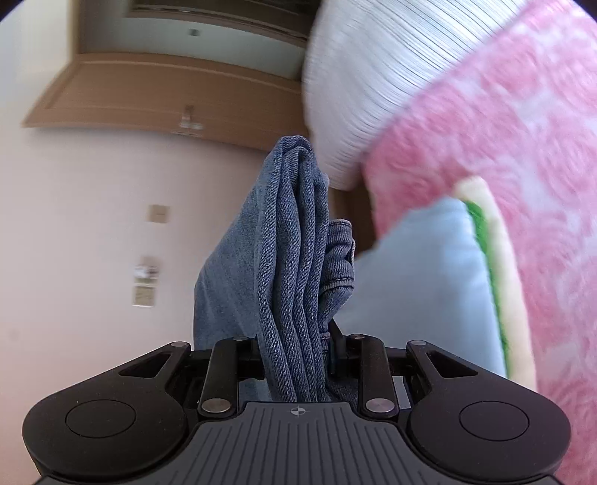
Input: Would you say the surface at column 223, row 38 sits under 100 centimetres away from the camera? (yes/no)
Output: No
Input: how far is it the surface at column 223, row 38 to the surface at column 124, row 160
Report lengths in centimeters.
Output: 172.5
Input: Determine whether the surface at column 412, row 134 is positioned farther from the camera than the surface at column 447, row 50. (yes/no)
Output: Yes
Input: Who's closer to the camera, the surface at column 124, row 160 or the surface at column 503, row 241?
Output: surface at column 503, row 241
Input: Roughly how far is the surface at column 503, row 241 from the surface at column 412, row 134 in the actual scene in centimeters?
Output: 28.2
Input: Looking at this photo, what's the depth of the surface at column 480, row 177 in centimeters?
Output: 32.9
